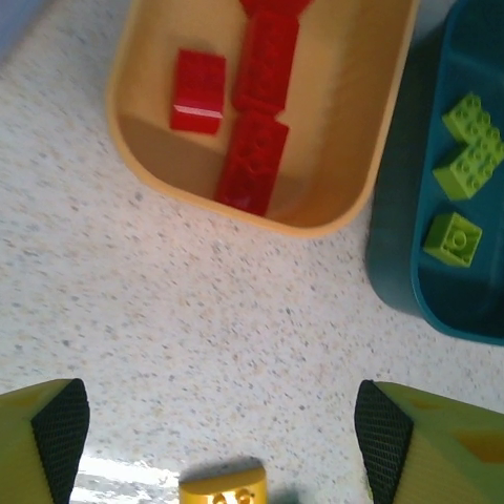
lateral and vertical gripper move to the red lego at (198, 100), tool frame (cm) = 2 to the left; 4 up
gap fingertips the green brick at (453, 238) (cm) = 29
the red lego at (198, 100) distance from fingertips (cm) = 21
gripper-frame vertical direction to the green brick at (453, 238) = down
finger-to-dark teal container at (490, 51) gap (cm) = 38
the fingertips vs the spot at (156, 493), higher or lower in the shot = higher
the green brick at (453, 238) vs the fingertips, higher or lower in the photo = higher
